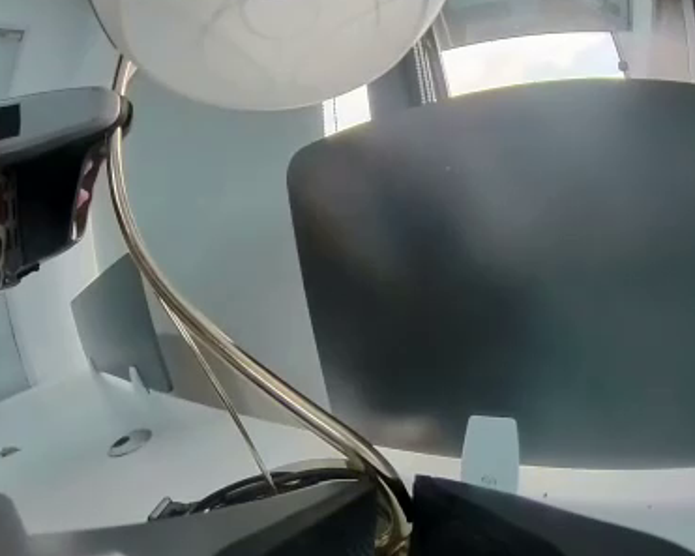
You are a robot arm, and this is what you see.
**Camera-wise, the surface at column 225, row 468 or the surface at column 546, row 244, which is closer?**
The surface at column 546, row 244

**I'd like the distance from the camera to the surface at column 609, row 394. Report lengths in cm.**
11.2 cm

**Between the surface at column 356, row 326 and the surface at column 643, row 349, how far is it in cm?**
18.3 cm

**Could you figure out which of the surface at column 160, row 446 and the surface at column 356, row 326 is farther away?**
The surface at column 160, row 446

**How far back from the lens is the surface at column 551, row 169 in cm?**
12.2 cm

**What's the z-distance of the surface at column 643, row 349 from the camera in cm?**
10.1 cm

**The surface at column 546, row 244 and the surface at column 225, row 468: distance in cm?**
34.3 cm

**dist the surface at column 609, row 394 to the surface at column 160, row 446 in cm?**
46.6 cm

